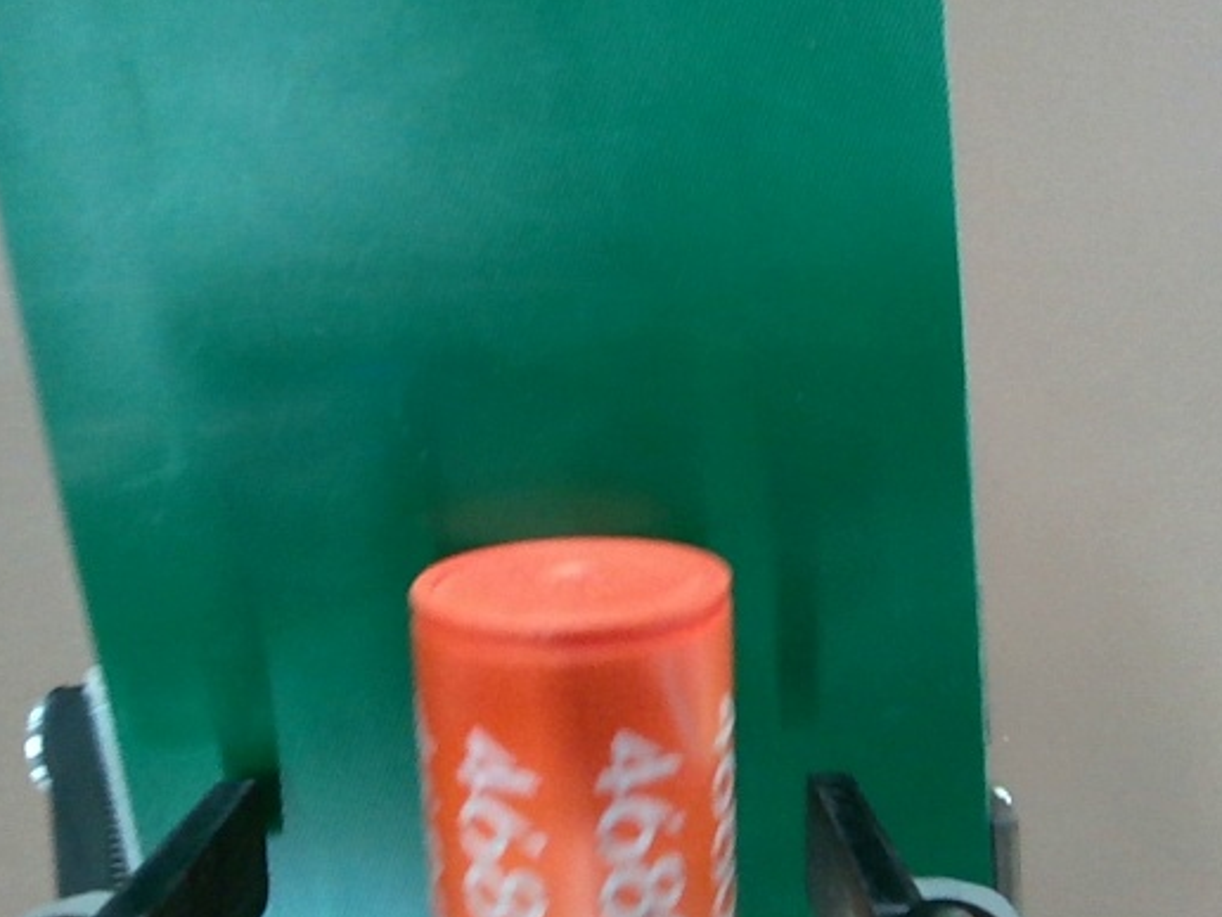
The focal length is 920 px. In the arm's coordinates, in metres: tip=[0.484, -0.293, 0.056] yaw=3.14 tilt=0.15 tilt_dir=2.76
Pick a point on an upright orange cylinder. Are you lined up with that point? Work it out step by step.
Upright orange cylinder: at (574, 764)
Spot straight below the gripper: (542, 798)
Gap right in the picture: about 0.002 m
Gap up in the picture: about 0.028 m
Picture right, in the arm's axes = (cos(yaw), sin(yaw)) = (cos(3.14), sin(3.14)) = (-1.000, 0.002)
Picture up, in the arm's axes = (-sin(yaw), cos(yaw)) = (-0.002, -1.000)
Move = gap right * picture right + gap up * picture up = 0.002 * (-1.000, 0.002) + 0.028 * (-0.002, -1.000) = (-0.002, -0.028) m
New position = tip + move = (0.484, -0.293) + (-0.002, -0.028) = (0.482, -0.321) m
Distance to move = sqrt((-0.002)^2 + (-0.028)^2) = 0.028 m
Lined up (within 0.02 m)? 0.028 >= 0.02, so no
